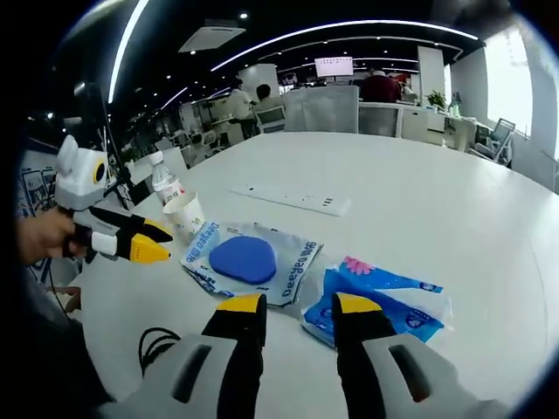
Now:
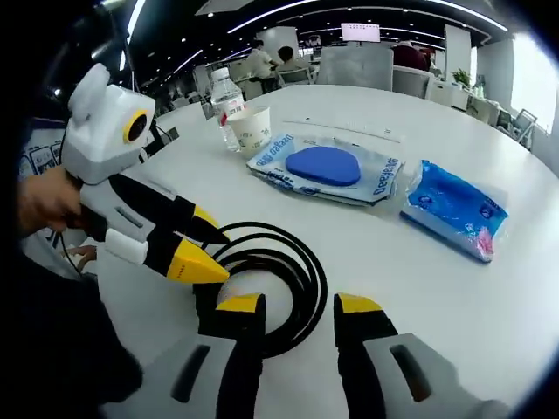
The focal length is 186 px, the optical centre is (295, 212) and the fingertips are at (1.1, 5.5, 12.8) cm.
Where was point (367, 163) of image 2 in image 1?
[284, 251]
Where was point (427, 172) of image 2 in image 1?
[330, 283]
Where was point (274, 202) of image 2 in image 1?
[199, 308]
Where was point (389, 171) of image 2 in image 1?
[299, 266]
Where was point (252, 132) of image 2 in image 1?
[184, 223]
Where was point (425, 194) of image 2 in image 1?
[330, 305]
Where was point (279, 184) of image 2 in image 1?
[204, 286]
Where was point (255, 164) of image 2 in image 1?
[185, 260]
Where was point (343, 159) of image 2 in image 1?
[259, 251]
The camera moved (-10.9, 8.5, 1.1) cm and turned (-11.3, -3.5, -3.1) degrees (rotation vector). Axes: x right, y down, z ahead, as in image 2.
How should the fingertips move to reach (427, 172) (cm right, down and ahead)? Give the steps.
Match in image 1: (330, 283)
Lens distortion: too large to triangulate
Estimated depth ≈ 17.1 cm
Right of the camera ≈ 15.3 cm
Down from the camera ≈ -4.7 cm
Offset = (right, down, depth) - fingertips = (15.3, -4.7, 17.1) - (1.1, 5.5, 12.8) = (14.2, -10.2, 4.3) cm
If I closed now, would that point be between the fingertips? no
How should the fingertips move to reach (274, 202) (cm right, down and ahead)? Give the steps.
Match in image 1: (199, 308)
Lens distortion: too large to triangulate
Estimated depth ≈ 23.6 cm
Right of the camera = (x - centre x) · depth / focal length = (274 - 295) · 23.6 / 186 = -2.7 cm
Down from the camera = (y - centre y) · depth / focal length = (202 - 212) · 23.6 / 186 = -1.3 cm
Offset = (right, down, depth) - fingertips = (-2.7, -1.3, 23.6) - (1.1, 5.5, 12.8) = (-3.8, -6.8, 10.8) cm
If I closed now, would that point be between the fingertips? no
